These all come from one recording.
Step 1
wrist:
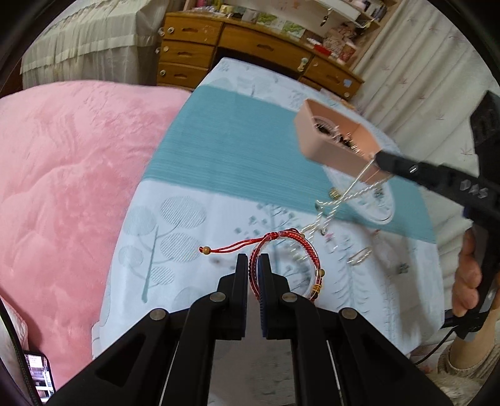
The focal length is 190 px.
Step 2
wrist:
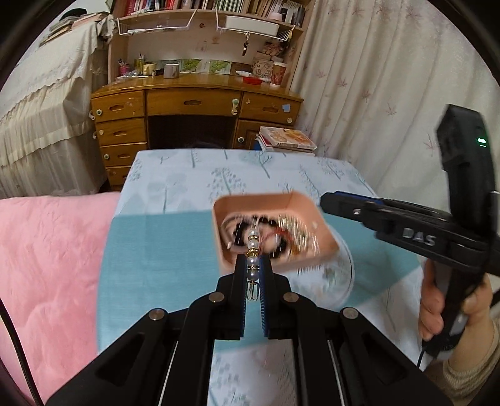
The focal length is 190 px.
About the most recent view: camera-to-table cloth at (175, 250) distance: 269 mm
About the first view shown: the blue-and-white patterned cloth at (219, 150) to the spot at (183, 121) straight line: 72 mm
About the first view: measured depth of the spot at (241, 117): 269 mm
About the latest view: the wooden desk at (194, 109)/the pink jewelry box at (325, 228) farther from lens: the wooden desk
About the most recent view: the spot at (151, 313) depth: 65 mm
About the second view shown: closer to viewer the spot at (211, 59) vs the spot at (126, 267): the spot at (126, 267)
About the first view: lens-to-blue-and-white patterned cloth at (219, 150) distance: 222 mm
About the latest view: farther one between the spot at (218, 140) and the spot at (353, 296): the spot at (218, 140)
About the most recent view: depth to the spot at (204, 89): 791 mm
